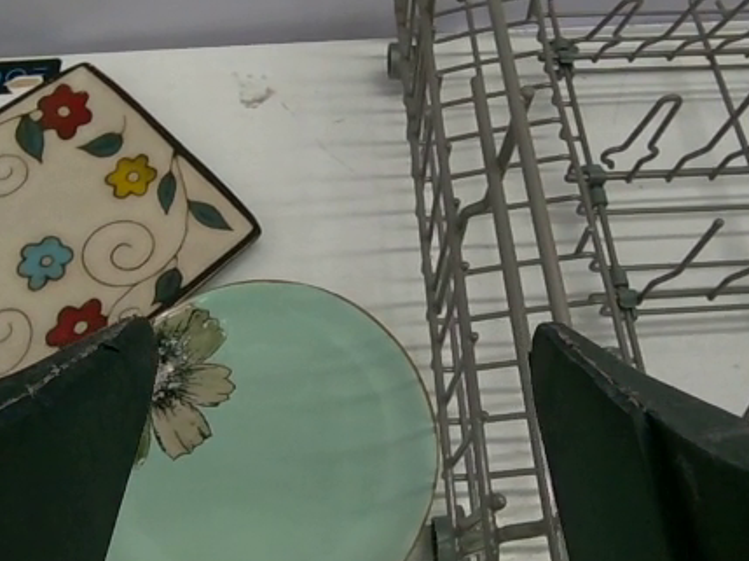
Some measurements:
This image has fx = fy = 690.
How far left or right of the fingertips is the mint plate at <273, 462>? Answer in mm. Left by 46 millimetres.
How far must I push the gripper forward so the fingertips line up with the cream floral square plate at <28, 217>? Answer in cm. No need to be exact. 23 centimetres.
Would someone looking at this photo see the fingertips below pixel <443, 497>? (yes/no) No.
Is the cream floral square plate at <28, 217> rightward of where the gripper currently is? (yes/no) No.
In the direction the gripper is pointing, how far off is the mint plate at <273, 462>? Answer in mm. 73 millimetres.
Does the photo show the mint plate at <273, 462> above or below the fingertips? Below.
